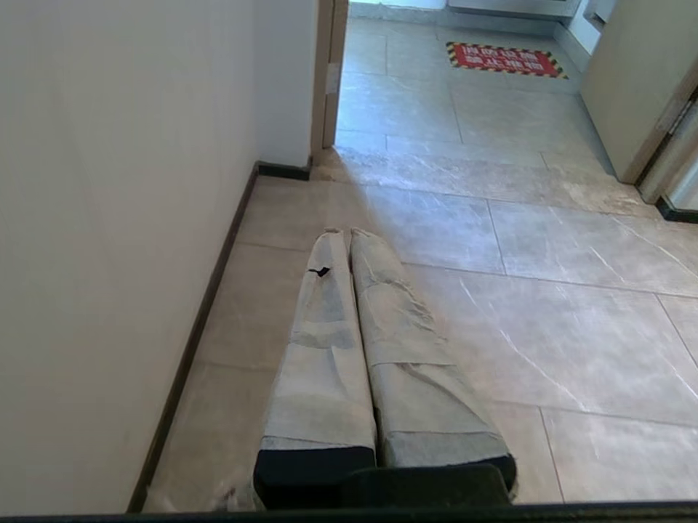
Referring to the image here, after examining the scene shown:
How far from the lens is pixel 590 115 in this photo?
2231 millimetres

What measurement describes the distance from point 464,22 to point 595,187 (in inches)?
69.86

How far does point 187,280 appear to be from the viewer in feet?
3.166

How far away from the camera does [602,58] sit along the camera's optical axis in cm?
216.4

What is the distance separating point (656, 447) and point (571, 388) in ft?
0.601

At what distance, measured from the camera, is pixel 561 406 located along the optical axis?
1071 millimetres

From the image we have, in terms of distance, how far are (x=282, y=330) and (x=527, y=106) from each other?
172.8cm

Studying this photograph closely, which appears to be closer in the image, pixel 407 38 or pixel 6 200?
pixel 6 200

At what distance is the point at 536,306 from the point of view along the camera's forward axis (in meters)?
1.287

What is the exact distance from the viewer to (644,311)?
132.5 cm

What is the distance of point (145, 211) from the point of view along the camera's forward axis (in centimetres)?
71.0

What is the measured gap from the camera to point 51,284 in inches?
19.04

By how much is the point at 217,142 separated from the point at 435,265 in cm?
68.2

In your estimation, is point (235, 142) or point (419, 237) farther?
point (419, 237)

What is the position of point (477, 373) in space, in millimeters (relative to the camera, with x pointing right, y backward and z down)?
(290, -1105, 256)

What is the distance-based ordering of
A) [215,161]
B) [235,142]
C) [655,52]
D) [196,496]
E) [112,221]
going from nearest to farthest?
1. [112,221]
2. [196,496]
3. [215,161]
4. [235,142]
5. [655,52]

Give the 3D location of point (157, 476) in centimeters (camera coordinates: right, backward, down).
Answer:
(-35.8, -84.8, 40.2)

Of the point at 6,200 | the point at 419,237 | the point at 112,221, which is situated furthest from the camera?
the point at 419,237

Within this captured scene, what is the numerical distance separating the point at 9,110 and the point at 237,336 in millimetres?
776

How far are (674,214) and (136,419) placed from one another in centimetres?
172.9

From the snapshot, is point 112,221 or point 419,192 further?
point 419,192

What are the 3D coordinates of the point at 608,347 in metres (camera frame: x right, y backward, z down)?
(0.632, -1.213, 0.213)

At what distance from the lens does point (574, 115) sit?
223.4 centimetres
